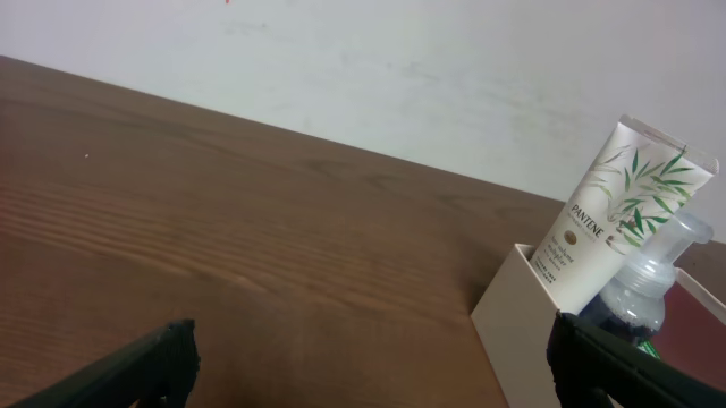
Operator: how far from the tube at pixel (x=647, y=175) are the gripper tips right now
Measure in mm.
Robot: about 219mm
